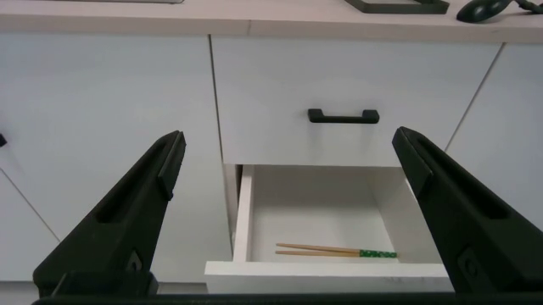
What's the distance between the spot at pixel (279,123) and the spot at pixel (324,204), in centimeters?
The distance is about 28.2 centimeters.

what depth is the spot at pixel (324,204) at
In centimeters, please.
The camera is 62.5 centimeters from the spot at pixel (324,204).

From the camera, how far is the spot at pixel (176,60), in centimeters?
The depth is 35.5 centimeters.

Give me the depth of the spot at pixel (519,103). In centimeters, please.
Approximately 41.2 centimeters.

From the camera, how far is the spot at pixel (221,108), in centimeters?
Estimated at 40.0 centimeters.

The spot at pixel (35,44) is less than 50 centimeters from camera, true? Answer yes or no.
yes

